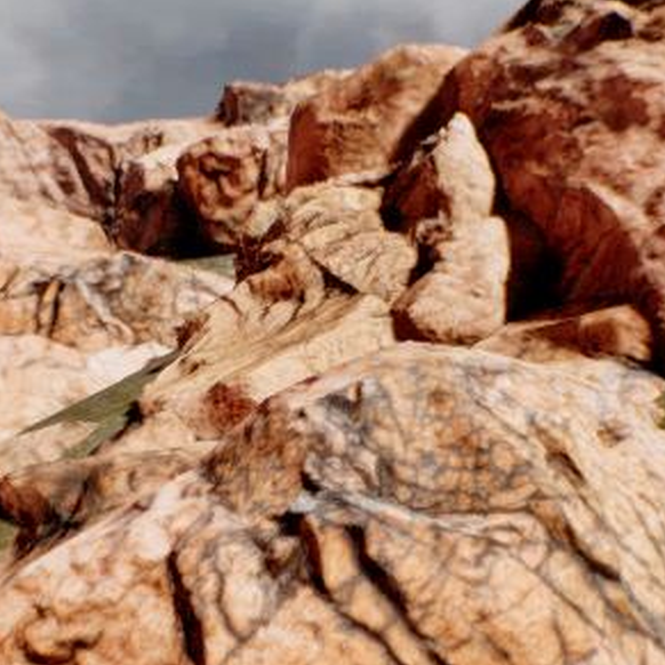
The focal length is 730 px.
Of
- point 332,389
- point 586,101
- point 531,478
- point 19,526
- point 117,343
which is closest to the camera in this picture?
point 531,478

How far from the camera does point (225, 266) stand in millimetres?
66585

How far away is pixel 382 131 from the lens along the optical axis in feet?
52.5

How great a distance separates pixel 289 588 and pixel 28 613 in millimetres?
2016

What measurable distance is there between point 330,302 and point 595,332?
413cm

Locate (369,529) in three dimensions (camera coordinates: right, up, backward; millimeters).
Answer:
(259, -1487, -5360)

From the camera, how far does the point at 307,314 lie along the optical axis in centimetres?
1221

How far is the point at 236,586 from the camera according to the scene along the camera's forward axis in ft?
17.2

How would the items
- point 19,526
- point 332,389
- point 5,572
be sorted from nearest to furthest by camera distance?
point 332,389
point 5,572
point 19,526

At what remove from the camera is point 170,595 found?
17.4ft

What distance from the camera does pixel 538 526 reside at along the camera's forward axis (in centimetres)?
589

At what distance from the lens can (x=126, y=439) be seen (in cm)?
1007

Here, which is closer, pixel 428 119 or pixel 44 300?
pixel 428 119

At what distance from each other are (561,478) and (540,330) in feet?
14.5

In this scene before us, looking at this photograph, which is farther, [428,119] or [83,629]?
[428,119]

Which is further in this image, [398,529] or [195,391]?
[195,391]

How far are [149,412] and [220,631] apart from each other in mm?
5781

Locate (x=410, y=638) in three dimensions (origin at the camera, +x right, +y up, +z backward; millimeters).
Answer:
(562, -2267, -5197)

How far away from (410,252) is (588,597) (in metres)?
7.77

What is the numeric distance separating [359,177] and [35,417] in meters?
8.05

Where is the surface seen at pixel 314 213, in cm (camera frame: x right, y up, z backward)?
(-39, 204, -1353)

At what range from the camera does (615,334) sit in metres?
9.89

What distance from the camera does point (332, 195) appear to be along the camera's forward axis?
544 inches
